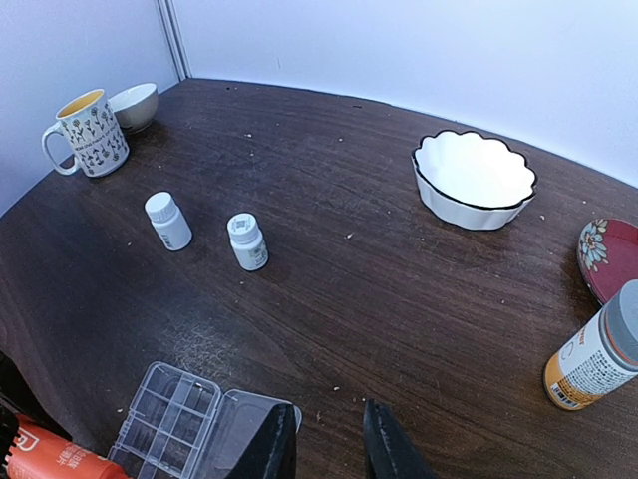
Between pixel (292, 368) and pixel (535, 228), the one that comes first in depth is pixel (292, 368).
Looking through the camera, pixel (318, 418) is about nine inches away.
Seen from the camera, pixel (46, 307) lies at a depth of eleven inches.
Pixel (385, 295) sits eleven inches from the camera.
